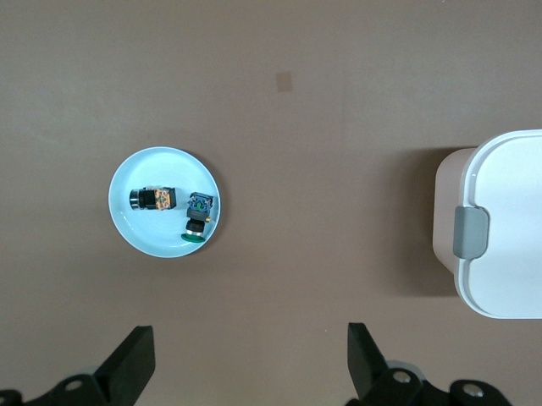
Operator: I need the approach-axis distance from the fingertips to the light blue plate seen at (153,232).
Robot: about 39.4 centimeters
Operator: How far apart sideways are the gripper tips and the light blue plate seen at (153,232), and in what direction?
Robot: left 19.5 centimeters
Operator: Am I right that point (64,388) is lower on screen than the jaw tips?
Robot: yes
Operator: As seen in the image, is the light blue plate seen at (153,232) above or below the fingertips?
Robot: above
